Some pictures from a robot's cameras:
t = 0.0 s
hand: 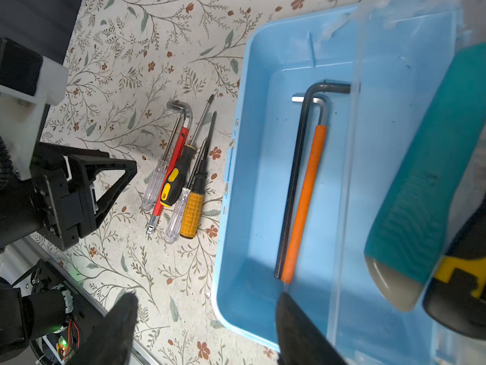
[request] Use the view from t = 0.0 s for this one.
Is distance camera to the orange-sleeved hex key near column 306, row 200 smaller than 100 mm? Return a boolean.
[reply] false
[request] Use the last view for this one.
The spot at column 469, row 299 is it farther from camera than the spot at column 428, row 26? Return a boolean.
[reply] false
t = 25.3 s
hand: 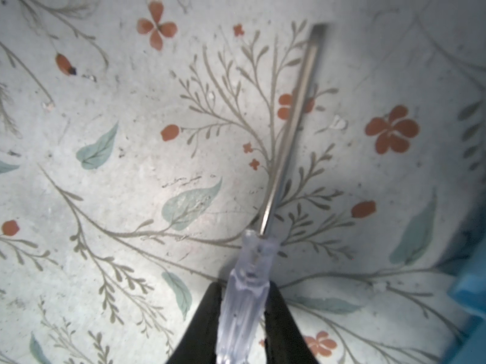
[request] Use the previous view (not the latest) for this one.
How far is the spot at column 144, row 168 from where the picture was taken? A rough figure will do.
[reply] 355 mm
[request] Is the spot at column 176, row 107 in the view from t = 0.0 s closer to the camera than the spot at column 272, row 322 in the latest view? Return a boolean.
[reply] false
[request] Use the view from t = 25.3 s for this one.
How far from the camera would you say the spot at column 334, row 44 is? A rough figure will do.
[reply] 69 mm
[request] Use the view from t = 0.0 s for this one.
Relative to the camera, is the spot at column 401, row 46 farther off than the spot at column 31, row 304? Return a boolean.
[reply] false
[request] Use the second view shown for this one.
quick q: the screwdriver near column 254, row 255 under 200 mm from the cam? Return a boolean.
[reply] true
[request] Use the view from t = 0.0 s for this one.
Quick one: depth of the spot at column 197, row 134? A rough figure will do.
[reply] 327 mm
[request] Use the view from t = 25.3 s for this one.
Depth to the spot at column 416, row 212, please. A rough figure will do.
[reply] 80 mm
